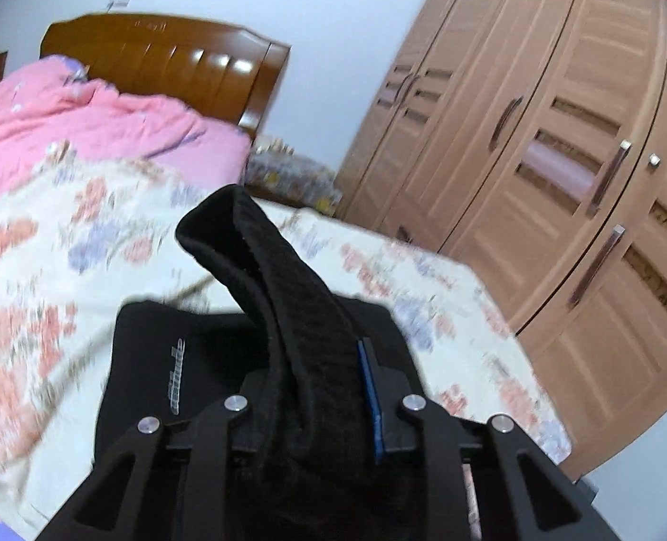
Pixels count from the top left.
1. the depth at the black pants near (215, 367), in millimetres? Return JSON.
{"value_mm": 246}
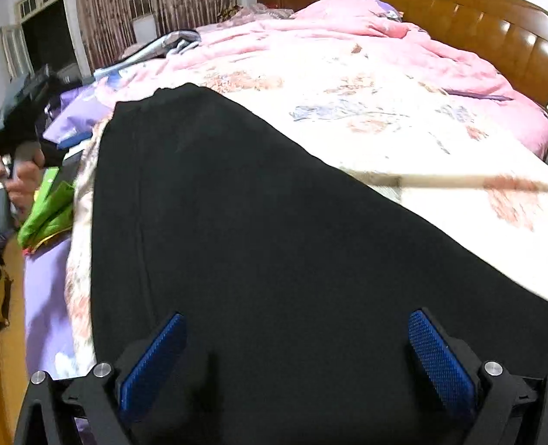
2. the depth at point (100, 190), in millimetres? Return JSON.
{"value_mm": 232}
